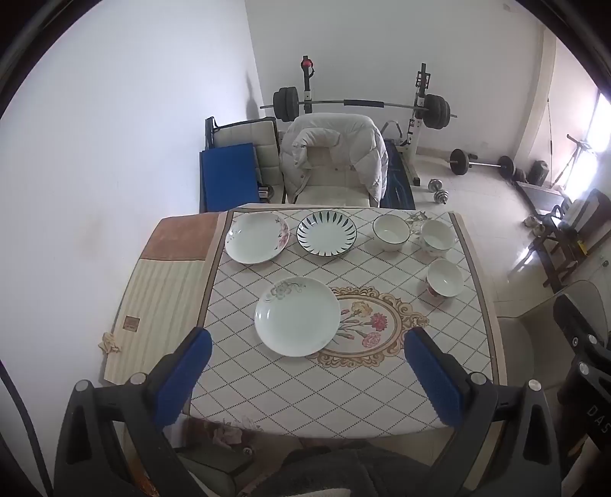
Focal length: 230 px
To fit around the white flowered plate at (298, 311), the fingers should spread 20.5 cm.
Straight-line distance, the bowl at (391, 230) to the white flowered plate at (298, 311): 36.8 cm.
